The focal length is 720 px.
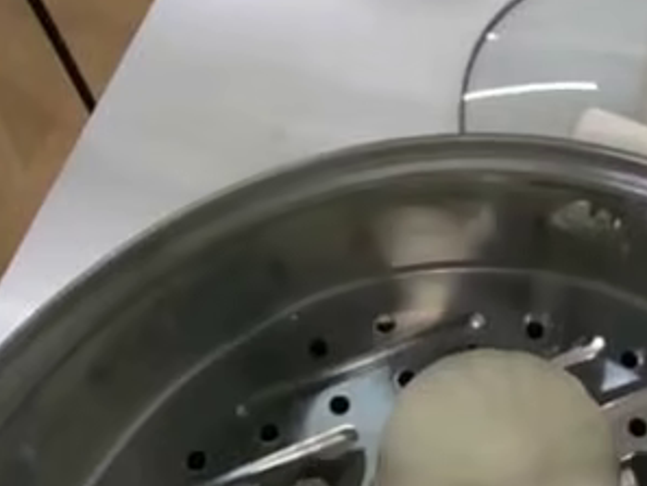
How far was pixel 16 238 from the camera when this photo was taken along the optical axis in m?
1.375

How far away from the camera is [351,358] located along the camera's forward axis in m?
0.264

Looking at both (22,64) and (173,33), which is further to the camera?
(22,64)

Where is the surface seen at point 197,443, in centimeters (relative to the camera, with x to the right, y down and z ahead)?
(-4.2, 6.8, 25.3)

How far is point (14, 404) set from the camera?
187mm

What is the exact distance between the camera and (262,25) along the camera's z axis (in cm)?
52.8

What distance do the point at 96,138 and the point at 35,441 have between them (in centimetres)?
32.5

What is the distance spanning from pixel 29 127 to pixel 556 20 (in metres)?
1.213

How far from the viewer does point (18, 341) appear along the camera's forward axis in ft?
0.613

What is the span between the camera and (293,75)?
504 mm

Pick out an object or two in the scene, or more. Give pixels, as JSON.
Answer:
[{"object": "round glass lid", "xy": [635, 46]}]

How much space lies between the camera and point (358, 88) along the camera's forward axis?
19.40 inches

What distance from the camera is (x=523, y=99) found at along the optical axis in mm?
463

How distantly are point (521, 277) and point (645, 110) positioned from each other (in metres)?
0.246

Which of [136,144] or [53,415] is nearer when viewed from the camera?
[53,415]

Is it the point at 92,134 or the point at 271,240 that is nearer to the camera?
the point at 271,240

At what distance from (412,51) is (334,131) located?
0.277 feet

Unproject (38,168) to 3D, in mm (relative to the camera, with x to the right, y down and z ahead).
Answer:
(-501, -129, 1442)
